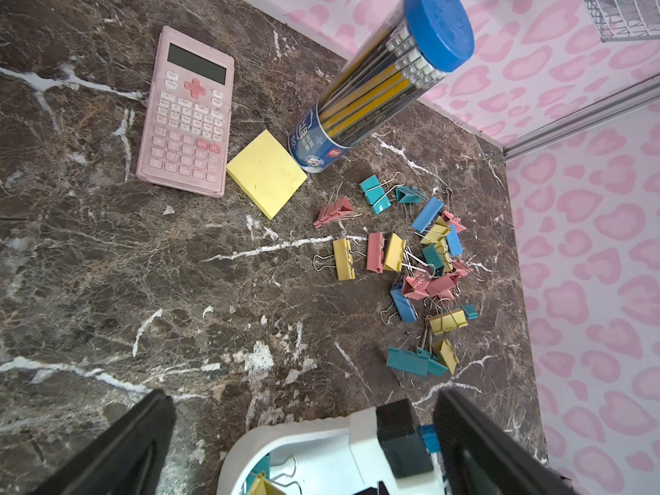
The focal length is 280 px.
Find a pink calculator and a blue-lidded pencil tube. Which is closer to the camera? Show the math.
Pink calculator: at (186, 116), depth ≈ 28.7 cm
Blue-lidded pencil tube: at (371, 91), depth ≈ 25.2 cm
Comparison: 25.2 < 28.7
Closer to the camera: blue-lidded pencil tube
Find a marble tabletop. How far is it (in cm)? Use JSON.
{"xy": [45, 265], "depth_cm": 22.4}
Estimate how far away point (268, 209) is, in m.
0.327
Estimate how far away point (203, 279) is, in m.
0.283
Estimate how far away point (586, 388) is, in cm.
60.1
